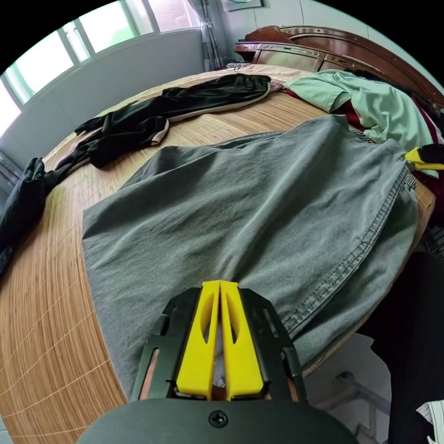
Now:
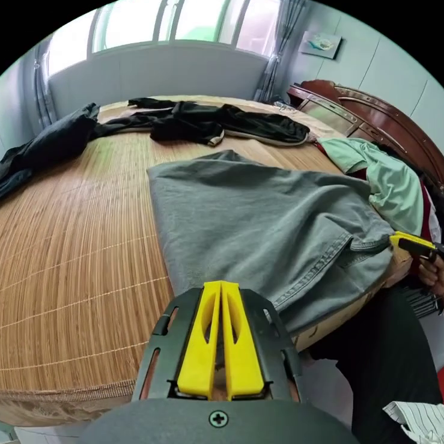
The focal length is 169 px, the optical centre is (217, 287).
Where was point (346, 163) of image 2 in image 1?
[325, 100]
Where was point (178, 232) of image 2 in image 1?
[121, 296]
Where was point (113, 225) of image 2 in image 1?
[77, 295]
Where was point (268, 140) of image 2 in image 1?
[223, 107]
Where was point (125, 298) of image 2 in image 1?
[104, 373]
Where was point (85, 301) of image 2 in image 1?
[80, 378]
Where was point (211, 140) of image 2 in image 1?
[153, 140]
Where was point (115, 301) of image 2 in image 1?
[98, 376]
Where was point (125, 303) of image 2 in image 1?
[106, 377]
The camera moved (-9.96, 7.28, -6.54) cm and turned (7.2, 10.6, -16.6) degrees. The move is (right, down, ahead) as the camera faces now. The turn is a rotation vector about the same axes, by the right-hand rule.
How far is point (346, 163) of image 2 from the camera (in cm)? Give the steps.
Same point in image 1: (325, 100)
Lens distortion: too large to triangulate
Depth by eye ~ 53.1 cm
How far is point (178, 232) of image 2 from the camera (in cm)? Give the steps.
Same point in image 1: (121, 296)
Lens distortion: too large to triangulate
Depth by eye ~ 23.2 cm
